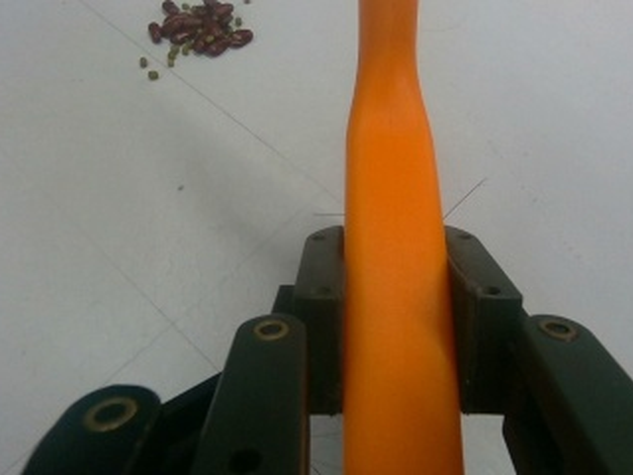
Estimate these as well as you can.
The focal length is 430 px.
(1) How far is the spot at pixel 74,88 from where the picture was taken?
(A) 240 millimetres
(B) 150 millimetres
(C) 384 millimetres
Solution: A
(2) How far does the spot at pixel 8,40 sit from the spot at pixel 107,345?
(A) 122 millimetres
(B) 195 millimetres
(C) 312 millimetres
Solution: B
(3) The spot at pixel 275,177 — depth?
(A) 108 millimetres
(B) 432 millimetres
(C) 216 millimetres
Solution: C
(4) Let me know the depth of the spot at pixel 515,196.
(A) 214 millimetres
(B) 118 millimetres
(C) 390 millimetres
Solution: A
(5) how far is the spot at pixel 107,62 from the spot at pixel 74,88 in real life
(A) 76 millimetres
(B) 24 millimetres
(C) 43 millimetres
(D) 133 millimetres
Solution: B
